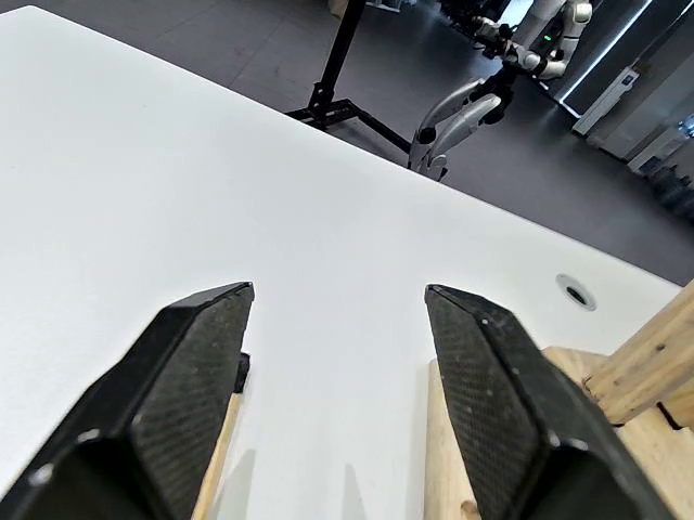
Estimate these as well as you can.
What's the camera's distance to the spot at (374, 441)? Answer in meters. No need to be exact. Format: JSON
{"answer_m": 0.20}
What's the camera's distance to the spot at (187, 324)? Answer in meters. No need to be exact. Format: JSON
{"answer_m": 0.07}
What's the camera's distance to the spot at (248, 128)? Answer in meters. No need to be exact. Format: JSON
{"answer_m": 0.36}
